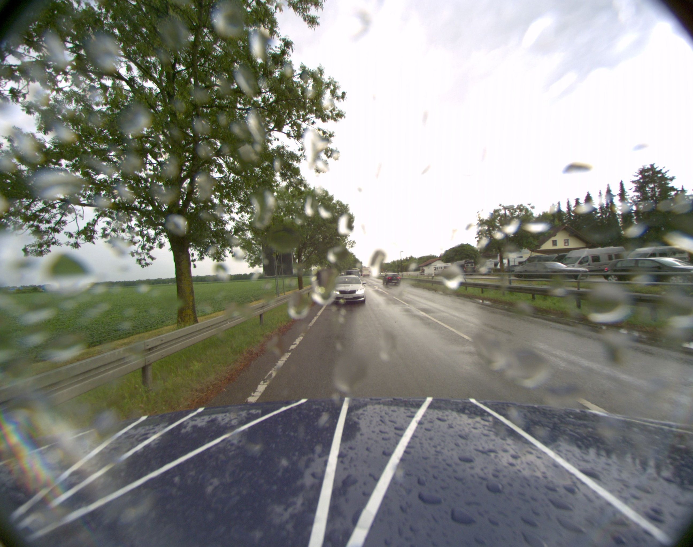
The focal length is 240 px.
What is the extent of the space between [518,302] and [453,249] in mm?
47451

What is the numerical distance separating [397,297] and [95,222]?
13.7 m

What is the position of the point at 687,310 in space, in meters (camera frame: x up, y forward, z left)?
(-0.74, 5.26, -7.34)

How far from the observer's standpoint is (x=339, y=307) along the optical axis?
38.4 feet

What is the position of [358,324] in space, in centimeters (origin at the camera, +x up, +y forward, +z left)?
(-155, 773, -35)

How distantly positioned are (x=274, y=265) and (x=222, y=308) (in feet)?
32.5

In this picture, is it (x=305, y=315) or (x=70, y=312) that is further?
(x=70, y=312)

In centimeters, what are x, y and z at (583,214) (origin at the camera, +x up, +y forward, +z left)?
(1289, 5106, -4940)

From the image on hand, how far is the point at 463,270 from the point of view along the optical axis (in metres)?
43.7

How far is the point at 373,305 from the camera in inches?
481

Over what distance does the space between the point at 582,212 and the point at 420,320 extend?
64.3 metres

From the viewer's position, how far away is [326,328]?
7445 millimetres

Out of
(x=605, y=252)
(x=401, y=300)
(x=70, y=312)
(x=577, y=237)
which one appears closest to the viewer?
(x=401, y=300)

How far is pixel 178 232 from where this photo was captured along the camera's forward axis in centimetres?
768

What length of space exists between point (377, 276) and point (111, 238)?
60959 mm

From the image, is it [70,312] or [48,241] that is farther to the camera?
[70,312]

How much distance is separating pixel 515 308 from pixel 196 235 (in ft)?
39.5

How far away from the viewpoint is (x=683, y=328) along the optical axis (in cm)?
571

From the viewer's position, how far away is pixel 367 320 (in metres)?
8.37

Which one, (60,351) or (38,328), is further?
(38,328)

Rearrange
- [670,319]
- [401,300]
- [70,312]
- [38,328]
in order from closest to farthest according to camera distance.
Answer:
[670,319] → [401,300] → [38,328] → [70,312]

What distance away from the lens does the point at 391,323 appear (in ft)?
25.7

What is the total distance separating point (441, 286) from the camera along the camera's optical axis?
67.3 ft
